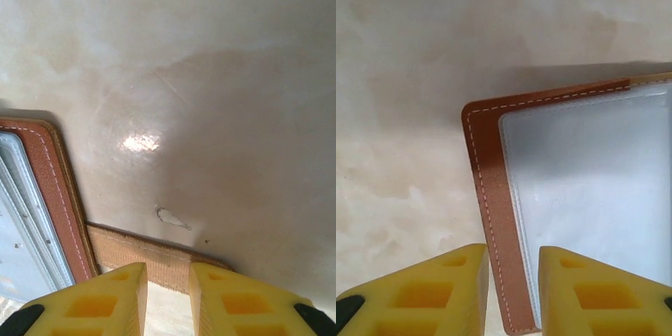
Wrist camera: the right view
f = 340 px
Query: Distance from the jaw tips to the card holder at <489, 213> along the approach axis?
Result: I'd say 4 centimetres.
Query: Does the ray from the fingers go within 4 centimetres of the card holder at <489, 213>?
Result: yes
